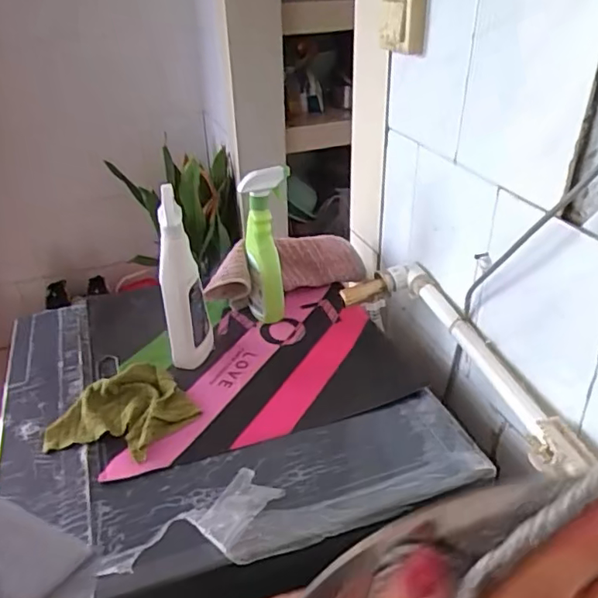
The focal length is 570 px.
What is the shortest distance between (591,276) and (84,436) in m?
0.615

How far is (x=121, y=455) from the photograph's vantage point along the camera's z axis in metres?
0.691

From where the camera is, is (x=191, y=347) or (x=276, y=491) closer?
(x=276, y=491)

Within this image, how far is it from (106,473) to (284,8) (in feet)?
4.423

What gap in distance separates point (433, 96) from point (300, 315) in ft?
1.289

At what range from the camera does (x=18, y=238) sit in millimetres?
2110

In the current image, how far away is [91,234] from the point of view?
2.066 metres

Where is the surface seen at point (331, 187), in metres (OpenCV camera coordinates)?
(0.118, -0.409, 2.095)

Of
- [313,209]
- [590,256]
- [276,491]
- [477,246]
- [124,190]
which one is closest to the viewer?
[590,256]

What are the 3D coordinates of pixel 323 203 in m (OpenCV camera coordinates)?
(0.093, -0.364, 2.164)

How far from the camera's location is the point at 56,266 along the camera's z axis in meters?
2.085

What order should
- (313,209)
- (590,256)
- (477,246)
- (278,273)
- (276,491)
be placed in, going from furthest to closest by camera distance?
(313,209), (278,273), (477,246), (276,491), (590,256)

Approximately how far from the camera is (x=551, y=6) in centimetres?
56.2

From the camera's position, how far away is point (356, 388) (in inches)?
31.31

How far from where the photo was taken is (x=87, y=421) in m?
0.728

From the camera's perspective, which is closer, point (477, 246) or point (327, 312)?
point (477, 246)

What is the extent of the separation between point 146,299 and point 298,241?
276mm

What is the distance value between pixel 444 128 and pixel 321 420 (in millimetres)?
434

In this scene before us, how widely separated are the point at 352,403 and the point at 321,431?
0.211 feet

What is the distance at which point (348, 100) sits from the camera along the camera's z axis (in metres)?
1.829

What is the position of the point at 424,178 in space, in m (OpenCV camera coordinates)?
(0.185, -0.178, 0.842)

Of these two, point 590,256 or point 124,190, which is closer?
point 590,256

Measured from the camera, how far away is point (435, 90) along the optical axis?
0.784 metres
